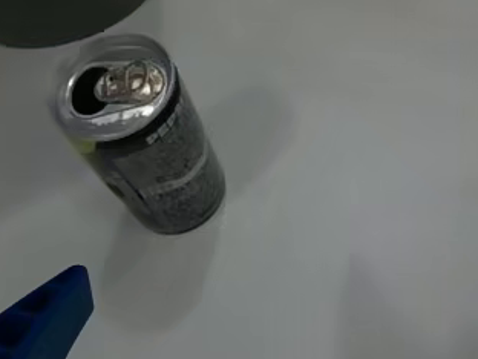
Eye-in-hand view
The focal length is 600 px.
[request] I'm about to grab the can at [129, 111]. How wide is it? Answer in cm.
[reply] Approximately 4.9 cm.
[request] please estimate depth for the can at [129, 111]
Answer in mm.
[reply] Approximately 238 mm.
